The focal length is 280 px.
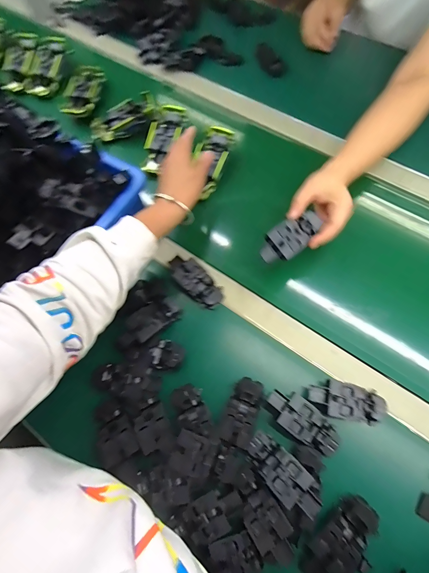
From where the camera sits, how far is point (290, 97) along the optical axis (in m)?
0.67

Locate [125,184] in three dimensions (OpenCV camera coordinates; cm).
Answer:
(-13.1, -14.9, 42.0)

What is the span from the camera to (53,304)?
286mm

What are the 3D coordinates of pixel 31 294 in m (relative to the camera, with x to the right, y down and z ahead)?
(-0.182, 0.009, 0.278)

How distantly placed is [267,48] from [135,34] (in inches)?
12.53

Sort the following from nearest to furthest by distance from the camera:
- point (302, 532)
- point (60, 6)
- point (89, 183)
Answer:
1. point (302, 532)
2. point (89, 183)
3. point (60, 6)

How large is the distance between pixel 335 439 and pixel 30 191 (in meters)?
0.53

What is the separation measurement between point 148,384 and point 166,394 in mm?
28

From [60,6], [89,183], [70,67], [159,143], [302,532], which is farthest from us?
[60,6]

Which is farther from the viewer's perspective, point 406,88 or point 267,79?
point 267,79

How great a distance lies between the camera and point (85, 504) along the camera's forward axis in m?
0.22

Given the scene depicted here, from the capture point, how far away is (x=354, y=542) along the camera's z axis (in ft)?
0.97

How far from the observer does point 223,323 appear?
0.42 metres

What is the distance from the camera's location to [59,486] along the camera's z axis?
8.69 inches

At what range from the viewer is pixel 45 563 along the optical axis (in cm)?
16.1

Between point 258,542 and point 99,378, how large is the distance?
0.27m

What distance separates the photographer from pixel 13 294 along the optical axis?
27.0cm

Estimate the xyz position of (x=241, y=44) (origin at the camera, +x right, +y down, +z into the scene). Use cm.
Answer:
(6.0, -53.9, 65.2)

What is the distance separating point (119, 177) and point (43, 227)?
13.6cm

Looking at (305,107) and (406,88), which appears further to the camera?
(305,107)

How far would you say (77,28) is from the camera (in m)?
0.72

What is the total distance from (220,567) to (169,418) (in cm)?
16.3
